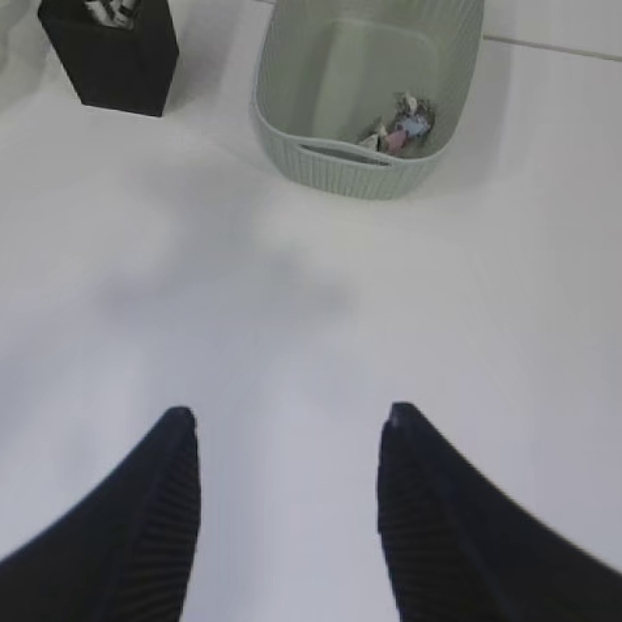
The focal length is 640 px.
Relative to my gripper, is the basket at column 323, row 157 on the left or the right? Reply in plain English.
The basket at column 323, row 157 lies to the gripper's right.
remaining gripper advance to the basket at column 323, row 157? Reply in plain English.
The axial distance from the jaws to the basket at column 323, row 157 is 35.8 centimetres.
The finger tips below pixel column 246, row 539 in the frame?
No.
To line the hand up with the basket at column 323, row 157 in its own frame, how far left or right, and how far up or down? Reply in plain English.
Aligning the claw with the basket at column 323, row 157 in the end effector's frame takes 3.2 centimetres to the right and 3.2 centimetres down.
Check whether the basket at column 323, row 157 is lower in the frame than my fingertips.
No.
